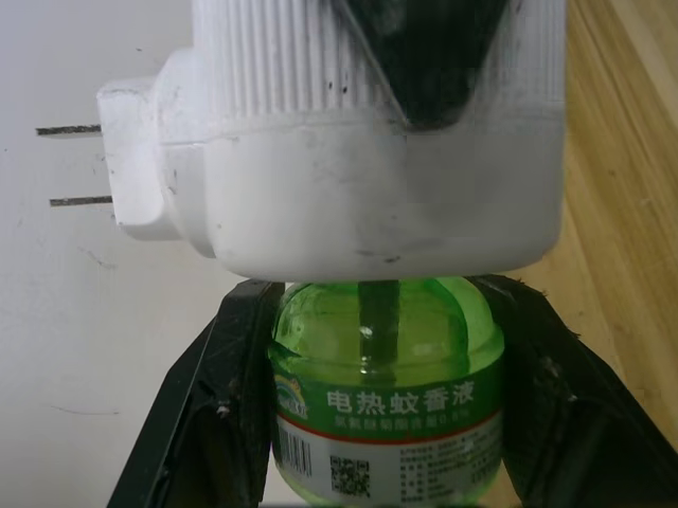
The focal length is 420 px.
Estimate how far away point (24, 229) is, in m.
0.192
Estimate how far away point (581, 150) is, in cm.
24.6
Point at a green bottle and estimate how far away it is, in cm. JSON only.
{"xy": [382, 452], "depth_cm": 5.9}
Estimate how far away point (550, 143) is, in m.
0.054
